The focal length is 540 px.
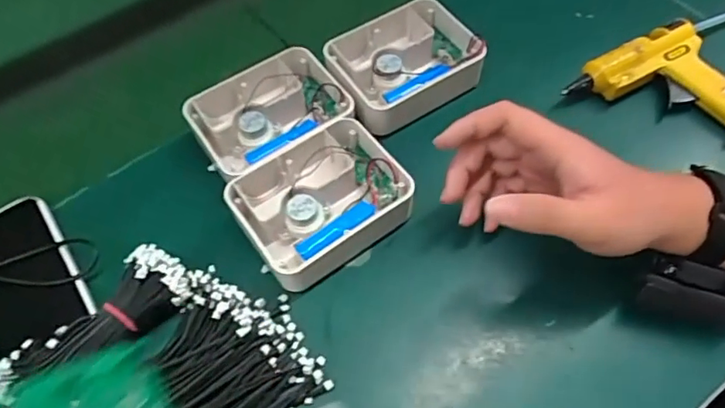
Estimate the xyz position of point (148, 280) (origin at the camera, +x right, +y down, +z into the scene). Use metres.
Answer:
(-0.155, 0.055, 0.394)

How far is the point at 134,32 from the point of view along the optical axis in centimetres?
60.7

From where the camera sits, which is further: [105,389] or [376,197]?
[376,197]

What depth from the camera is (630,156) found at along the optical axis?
49.1 centimetres

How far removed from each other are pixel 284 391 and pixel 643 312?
262mm

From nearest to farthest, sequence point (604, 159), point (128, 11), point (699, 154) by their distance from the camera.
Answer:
1. point (604, 159)
2. point (699, 154)
3. point (128, 11)

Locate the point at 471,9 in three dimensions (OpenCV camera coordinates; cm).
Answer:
(14.4, -25.5, 70.5)

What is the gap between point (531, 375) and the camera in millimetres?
432

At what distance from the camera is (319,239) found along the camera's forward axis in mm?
418

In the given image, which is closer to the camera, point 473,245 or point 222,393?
point 222,393

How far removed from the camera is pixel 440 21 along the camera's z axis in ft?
1.751

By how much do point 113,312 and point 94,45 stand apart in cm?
34.9

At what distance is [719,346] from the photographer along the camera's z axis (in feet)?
1.298

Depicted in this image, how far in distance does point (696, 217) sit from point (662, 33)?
239 mm

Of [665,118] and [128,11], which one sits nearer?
[665,118]

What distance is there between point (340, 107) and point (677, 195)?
27.0 cm

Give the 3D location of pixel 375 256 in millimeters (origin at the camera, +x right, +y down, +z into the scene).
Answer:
(11, 43, 435)

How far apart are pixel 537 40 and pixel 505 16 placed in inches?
3.40

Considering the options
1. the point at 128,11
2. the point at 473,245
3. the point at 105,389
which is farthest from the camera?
the point at 128,11

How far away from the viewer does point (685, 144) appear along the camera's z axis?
48.0cm

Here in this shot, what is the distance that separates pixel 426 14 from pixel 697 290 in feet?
1.105

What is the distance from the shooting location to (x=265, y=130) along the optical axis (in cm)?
47.9

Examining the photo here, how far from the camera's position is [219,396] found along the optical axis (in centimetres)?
37.3
